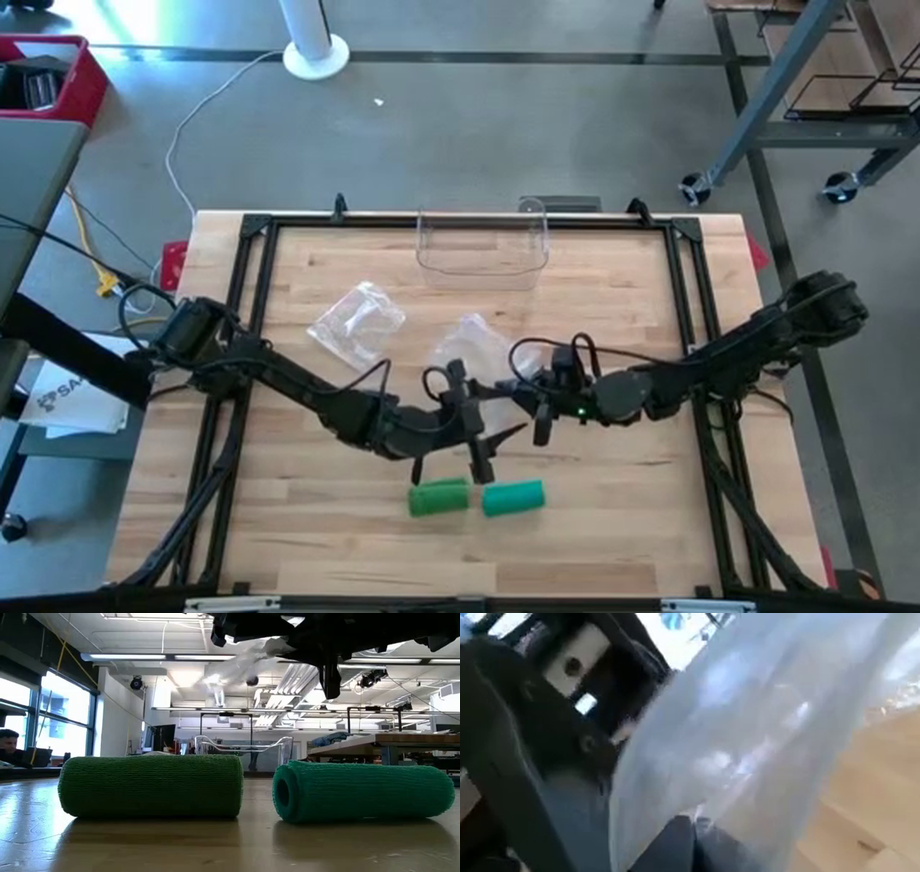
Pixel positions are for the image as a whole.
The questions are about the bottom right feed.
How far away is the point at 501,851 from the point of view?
0.143 m

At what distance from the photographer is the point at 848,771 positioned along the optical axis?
388 millimetres

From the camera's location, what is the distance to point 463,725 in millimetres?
102

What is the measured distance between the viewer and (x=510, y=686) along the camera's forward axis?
0.361 feet

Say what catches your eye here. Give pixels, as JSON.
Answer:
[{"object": "clear plastic bag", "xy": [822, 689]}]

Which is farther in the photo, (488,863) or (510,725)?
(488,863)

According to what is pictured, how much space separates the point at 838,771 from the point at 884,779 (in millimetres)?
42

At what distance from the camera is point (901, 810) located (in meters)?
0.330

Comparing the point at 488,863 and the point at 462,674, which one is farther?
the point at 488,863

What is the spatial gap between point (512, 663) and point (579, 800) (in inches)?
1.60

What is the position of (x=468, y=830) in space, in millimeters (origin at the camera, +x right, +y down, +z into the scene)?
(-69, 28, 133)

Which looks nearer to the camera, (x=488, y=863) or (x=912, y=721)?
(x=488, y=863)

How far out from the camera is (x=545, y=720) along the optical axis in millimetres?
117

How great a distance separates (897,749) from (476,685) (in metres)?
0.351

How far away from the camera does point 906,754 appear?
36.9cm

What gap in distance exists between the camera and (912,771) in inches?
13.88

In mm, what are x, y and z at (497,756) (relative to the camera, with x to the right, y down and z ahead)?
(-44, 3, 98)

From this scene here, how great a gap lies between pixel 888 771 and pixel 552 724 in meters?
0.313
